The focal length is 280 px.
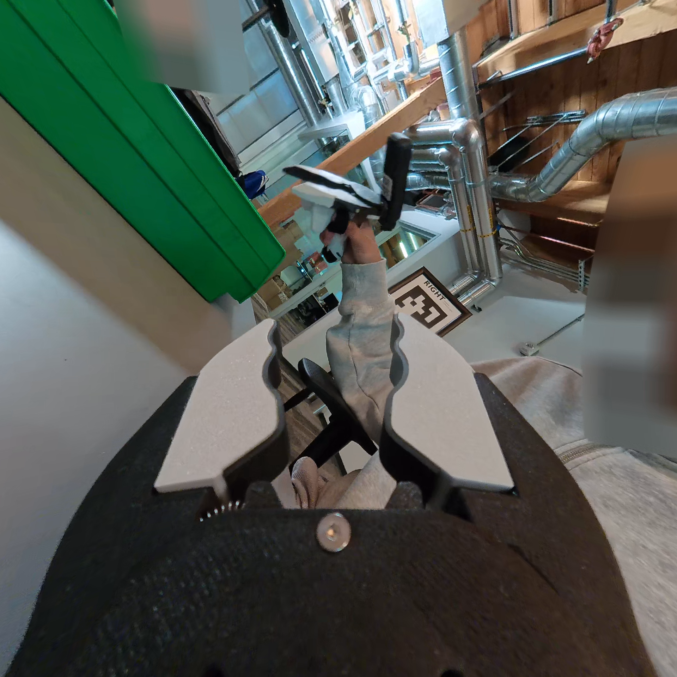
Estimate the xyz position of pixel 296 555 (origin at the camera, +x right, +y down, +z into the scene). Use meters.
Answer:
(-0.007, 0.036, 0.047)

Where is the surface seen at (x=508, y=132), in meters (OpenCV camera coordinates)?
(1.764, -2.129, 2.939)

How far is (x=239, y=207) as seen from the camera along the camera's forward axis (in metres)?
0.27

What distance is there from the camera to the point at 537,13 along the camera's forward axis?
7.203ft

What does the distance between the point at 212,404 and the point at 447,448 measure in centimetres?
6.4

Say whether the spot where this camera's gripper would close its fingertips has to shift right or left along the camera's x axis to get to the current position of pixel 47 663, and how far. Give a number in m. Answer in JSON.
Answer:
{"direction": "left", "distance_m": 0.039}

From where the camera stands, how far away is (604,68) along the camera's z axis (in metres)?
2.05

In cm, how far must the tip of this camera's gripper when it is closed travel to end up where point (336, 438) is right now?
34.9

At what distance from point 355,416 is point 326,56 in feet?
18.09

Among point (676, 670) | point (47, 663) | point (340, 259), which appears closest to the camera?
point (47, 663)

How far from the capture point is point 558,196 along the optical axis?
2652 mm

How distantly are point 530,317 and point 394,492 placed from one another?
3.35 m

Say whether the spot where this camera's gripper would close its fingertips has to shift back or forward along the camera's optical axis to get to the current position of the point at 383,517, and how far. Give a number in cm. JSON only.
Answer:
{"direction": "back", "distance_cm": 9.2}

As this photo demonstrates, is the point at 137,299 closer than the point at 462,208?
Yes

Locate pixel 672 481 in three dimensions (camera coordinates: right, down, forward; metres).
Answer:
(0.288, 0.123, 0.245)

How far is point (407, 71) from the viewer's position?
8.062 feet

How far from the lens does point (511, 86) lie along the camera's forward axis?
2651 mm

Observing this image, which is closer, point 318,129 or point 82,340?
point 82,340

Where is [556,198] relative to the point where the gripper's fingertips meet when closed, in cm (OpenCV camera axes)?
(202.9, -129.4, 249.6)

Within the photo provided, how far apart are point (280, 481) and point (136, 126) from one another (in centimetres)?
30.2

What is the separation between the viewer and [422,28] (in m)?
2.10

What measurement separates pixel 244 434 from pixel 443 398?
5.5 cm

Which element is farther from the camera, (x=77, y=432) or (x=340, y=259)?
(x=340, y=259)

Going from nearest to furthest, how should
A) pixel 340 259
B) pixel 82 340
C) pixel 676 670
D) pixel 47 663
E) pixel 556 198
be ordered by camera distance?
pixel 47 663, pixel 82 340, pixel 676 670, pixel 340 259, pixel 556 198

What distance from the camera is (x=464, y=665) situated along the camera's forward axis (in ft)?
0.12

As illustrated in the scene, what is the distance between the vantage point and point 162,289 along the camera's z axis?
0.789ft

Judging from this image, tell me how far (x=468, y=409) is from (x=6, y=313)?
0.17 meters
